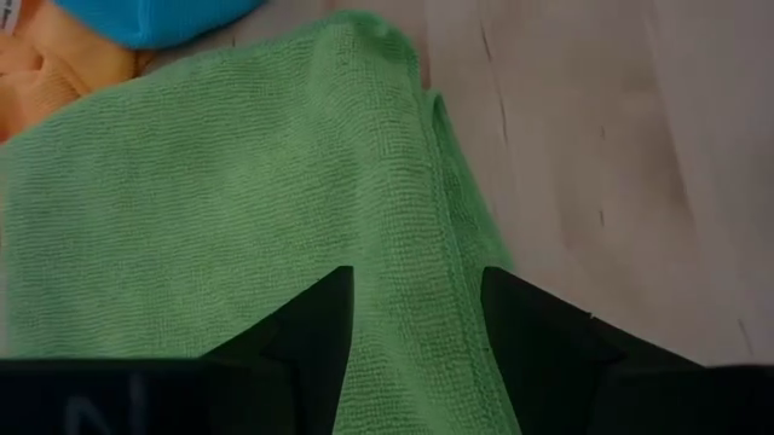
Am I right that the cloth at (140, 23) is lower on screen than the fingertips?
no
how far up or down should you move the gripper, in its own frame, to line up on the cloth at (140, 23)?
up by 81 mm
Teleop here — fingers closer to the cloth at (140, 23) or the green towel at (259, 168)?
the green towel
